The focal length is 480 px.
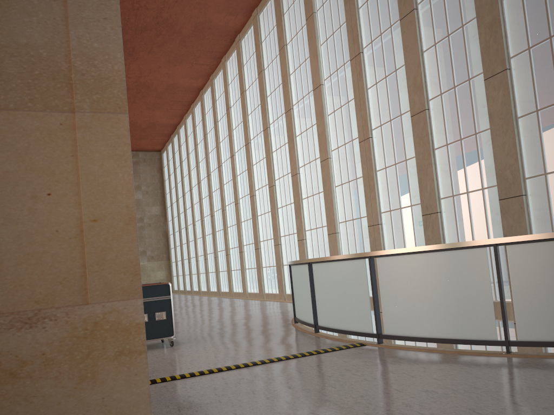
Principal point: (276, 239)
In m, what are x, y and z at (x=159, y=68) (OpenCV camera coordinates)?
(-8.82, -12.82, 36.07)

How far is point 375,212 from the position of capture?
1912 centimetres

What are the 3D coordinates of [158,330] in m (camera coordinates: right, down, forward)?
(-2.79, 2.16, 11.26)

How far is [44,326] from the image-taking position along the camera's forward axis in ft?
15.9

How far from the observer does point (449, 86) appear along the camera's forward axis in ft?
50.1

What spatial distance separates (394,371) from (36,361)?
4.64 meters

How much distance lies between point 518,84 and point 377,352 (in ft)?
29.8

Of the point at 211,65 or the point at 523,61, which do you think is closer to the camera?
the point at 523,61

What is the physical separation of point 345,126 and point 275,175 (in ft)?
26.4

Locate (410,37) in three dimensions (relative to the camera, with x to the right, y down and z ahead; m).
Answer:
(4.61, -6.99, 16.56)

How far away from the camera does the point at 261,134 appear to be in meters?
29.8

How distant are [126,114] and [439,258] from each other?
537 cm

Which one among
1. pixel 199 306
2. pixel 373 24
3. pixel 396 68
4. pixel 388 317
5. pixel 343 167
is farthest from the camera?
pixel 199 306

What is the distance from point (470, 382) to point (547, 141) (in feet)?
29.3

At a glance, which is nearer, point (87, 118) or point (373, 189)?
point (87, 118)

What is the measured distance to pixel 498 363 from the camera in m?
6.73

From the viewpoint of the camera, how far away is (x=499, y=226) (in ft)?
45.5

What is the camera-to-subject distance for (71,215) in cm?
507

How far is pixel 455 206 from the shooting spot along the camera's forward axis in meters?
15.4

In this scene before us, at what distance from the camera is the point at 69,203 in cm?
507

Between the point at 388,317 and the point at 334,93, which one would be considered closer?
the point at 388,317

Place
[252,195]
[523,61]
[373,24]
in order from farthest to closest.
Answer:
1. [252,195]
2. [373,24]
3. [523,61]

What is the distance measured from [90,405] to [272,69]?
25.5 m
